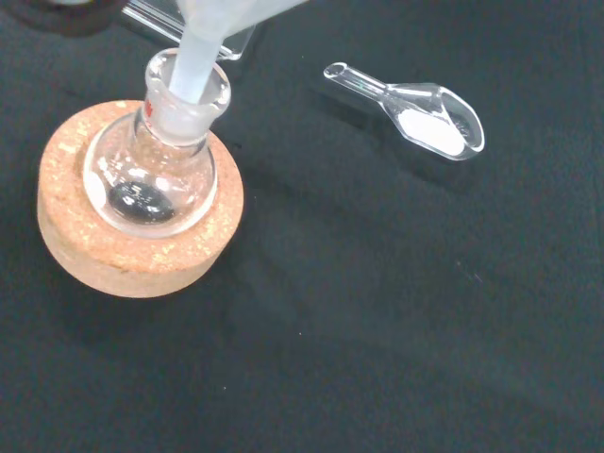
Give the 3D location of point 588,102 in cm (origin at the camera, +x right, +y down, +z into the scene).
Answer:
(22.1, -9.7, 45.3)

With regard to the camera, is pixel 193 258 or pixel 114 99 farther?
pixel 114 99

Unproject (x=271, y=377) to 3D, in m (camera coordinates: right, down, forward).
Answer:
(-0.014, 0.064, 0.247)

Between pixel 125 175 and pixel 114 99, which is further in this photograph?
pixel 114 99

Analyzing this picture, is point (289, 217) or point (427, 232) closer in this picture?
point (289, 217)

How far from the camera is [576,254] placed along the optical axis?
368 millimetres

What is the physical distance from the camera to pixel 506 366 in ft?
0.997

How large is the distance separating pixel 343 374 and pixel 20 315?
136 millimetres

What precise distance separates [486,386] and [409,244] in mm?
81

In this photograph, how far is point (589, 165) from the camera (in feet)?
1.366

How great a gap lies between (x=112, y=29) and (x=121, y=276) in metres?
0.142

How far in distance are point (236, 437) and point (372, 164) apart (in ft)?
0.546

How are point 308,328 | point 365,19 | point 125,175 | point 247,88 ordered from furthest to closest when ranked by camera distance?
point 365,19
point 247,88
point 308,328
point 125,175

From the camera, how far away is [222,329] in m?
0.247

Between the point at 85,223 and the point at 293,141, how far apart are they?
0.132 m

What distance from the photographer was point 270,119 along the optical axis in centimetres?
30.9

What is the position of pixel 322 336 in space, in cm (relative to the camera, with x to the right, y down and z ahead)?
(0.8, 5.0, 26.6)

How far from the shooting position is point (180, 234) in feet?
0.734

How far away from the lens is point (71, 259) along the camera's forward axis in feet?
0.713

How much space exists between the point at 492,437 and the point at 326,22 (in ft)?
0.840

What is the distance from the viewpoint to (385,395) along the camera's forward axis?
0.266m

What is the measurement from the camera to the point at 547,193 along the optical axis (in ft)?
1.252

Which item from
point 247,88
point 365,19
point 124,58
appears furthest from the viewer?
point 365,19
